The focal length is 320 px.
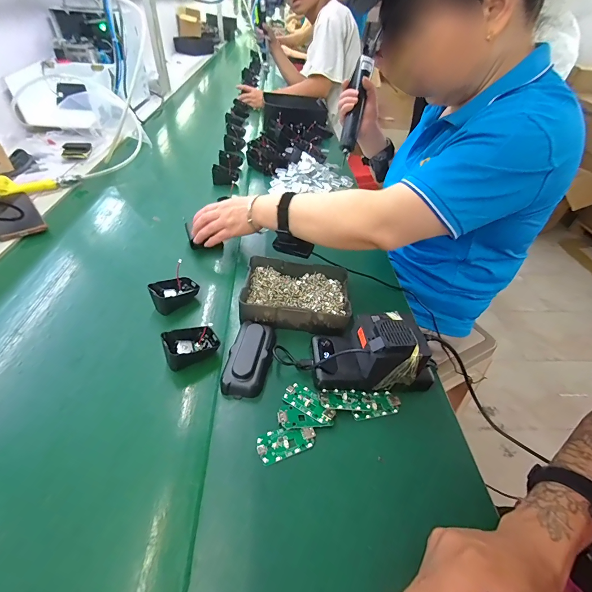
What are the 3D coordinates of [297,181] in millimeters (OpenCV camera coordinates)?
(5, -295, 814)

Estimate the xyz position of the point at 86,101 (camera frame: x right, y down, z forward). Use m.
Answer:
(-0.602, -0.560, 0.912)

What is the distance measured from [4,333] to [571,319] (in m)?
2.161

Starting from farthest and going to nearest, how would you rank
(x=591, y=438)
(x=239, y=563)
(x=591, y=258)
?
(x=591, y=258) → (x=591, y=438) → (x=239, y=563)

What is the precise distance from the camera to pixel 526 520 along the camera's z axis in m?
0.284

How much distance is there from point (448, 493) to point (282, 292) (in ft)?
1.076

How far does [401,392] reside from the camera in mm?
406

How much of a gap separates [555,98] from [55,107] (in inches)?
50.99

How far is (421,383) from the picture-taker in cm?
40.9

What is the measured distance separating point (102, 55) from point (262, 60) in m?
0.707

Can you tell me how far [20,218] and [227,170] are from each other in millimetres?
485

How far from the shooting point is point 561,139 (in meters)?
0.426

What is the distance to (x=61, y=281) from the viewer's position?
0.516 meters

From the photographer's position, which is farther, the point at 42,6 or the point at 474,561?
the point at 42,6

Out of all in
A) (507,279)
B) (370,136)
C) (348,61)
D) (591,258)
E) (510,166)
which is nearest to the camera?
(510,166)

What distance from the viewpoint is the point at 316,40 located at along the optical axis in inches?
50.06

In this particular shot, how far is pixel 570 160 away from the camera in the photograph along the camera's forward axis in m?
0.444

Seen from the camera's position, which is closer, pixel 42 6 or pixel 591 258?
pixel 42 6

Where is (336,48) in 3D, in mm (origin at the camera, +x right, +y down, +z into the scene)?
(155, -952, 1218)

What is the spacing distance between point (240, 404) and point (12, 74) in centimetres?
120.1

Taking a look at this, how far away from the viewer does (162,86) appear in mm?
1449

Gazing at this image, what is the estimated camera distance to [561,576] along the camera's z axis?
243mm

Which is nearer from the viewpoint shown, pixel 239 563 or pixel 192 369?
pixel 239 563
